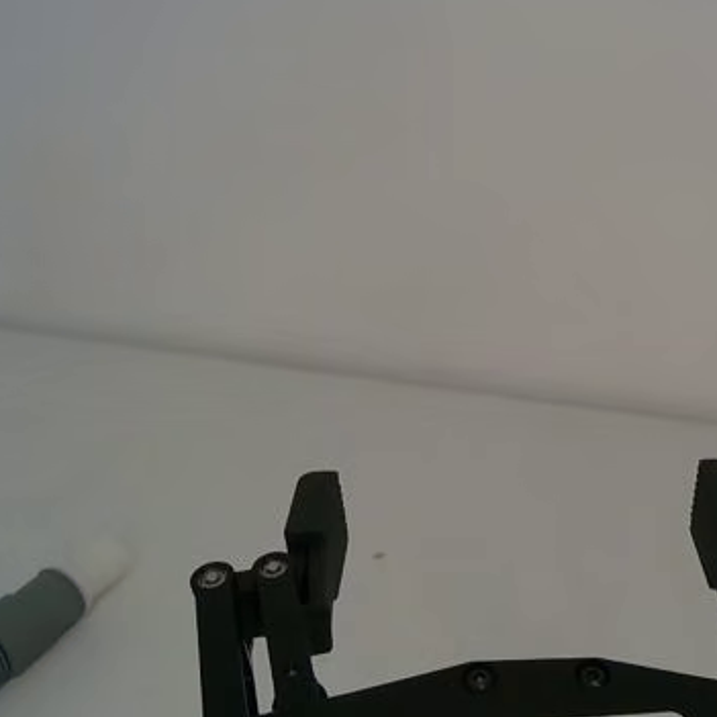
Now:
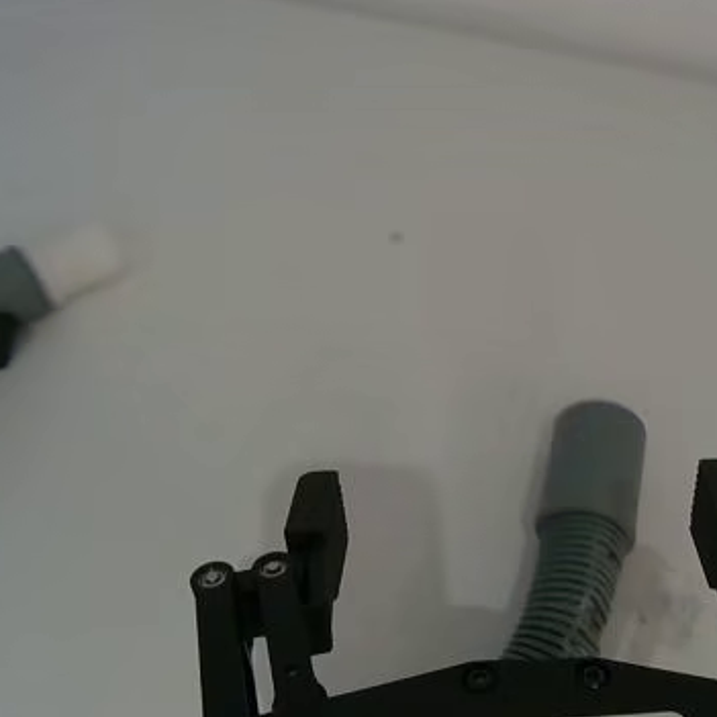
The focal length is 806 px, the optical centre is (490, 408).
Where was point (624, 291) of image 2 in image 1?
[526, 562]
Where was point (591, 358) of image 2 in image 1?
[502, 623]
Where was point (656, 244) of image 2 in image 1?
[551, 519]
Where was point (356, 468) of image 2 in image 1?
out of view
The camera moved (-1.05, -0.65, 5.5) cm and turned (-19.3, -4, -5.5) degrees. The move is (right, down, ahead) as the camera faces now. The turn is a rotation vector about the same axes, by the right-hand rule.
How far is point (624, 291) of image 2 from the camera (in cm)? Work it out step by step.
Match in image 1: (526, 562)
Lens distortion: small
Without the rotation = (526, 562) rotated by (19.3, 4, 5.5) degrees = (581, 294)
Disparity in x = 581 - 624 = -43 px
Pixels from centre = 581 - 490 = 91 px
Depth = (focal length * move right - pixels from centre * move ahead) / disparity = (806 * (-1.05) - 91 * 5.5) / (-43) = (-846.3 - 500.5) / (-43) = -1346.8 / (-43) = 31.3 cm
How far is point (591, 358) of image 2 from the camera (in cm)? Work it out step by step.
Match in image 1: (502, 623)
Lens distortion: small
Without the rotation = (502, 623) rotated by (19.3, 4, 5.5) degrees = (550, 350)
Disparity in x = 550 - 591 = -41 px
Pixels from centre = 550 - 490 = 60 px
Depth = (focal length * move right - pixels from centre * move ahead) / disparity = (806 * (-1.05) - 60 * 5.5) / (-41) = (-846.3 - 330) / (-41) = -1176.3 / (-41) = 28.7 cm
